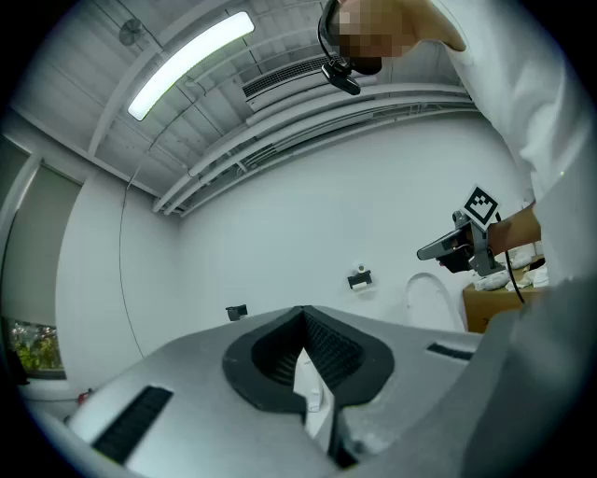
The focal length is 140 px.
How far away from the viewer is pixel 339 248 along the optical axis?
1.14m

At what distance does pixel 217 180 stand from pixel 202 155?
1.532 ft

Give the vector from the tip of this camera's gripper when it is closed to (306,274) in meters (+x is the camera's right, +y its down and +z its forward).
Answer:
(0.055, 0.282, 1.052)

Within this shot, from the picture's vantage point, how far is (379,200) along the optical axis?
1153mm

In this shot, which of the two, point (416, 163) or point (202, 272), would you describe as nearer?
point (416, 163)

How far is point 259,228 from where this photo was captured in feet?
4.69

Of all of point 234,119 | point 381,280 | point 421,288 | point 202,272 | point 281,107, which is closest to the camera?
point 421,288

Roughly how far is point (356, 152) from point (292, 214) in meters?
0.99

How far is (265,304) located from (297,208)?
0.95 metres

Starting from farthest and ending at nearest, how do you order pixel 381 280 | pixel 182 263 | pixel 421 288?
1. pixel 182 263
2. pixel 381 280
3. pixel 421 288

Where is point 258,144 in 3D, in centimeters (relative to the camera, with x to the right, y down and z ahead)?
(-42.1, -95.8, 130.6)

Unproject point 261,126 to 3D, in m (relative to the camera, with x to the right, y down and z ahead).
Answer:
(-0.358, -1.046, 1.137)

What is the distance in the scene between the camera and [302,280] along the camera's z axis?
1.16 meters

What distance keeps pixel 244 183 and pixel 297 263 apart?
124.6 centimetres

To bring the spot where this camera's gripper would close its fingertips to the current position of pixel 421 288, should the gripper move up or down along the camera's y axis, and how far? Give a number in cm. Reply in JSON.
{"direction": "down", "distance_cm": 29.2}

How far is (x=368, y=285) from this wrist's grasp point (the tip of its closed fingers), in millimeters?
1087

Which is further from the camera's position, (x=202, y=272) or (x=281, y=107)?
(x=202, y=272)

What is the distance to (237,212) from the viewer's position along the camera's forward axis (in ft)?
5.23

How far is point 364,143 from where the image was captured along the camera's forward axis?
1.37 metres

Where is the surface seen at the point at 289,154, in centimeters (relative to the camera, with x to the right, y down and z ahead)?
(-10.7, -92.7, 148.9)

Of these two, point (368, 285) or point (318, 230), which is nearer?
point (368, 285)

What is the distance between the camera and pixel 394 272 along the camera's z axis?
96.1 centimetres

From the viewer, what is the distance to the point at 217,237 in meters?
1.58

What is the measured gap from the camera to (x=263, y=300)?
120.3cm

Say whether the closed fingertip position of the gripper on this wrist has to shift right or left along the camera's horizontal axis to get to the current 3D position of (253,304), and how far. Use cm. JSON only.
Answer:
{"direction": "left", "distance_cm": 43.8}

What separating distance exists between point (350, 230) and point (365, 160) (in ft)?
2.65

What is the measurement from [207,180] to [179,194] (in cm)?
70.0
